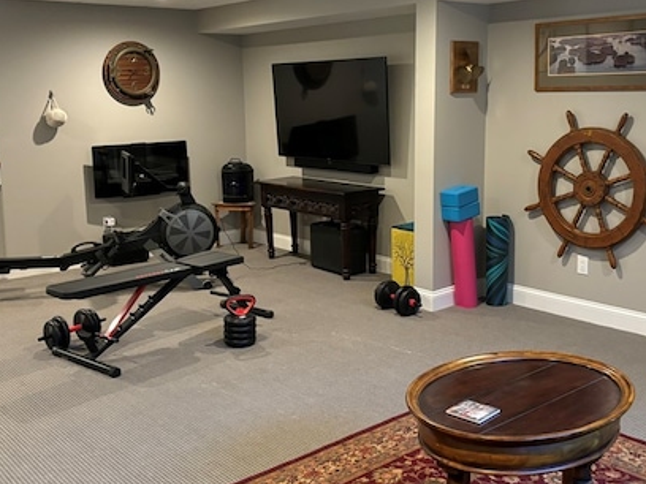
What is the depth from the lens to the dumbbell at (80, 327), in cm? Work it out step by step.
Edges: (42, 330), (101, 330)
Actual span across the line of sight ≈ 35.4 cm
Span in pixels = 101 - 42 = 59 px
Focal length ≈ 760 px
Depth = focal length · actual span / span in pixels = 760 · 35.4 / 59 = 456.0 cm
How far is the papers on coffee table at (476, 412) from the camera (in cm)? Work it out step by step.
Edges: (445, 412), (500, 411)
Actual span across the line of sight ≈ 17.0 cm
Span in pixels = √((500 - 445)² + (412 - 411)²) = 55 px
Depth = focal length · actual span / span in pixels = 760 · 17.0 / 55 = 234.9 cm
